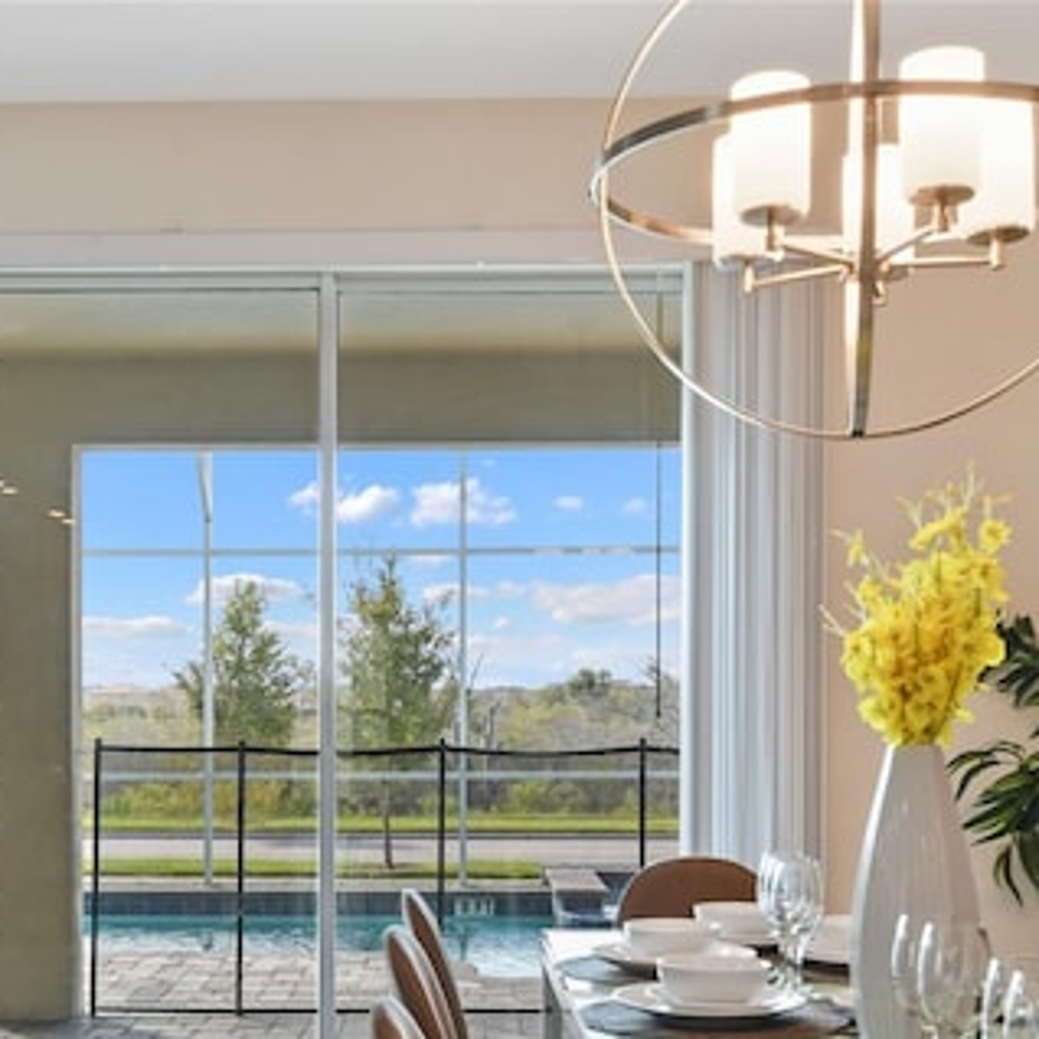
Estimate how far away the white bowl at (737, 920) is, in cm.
309.1
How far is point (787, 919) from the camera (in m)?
2.611
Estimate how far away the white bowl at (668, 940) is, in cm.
293.8
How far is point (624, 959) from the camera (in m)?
2.838
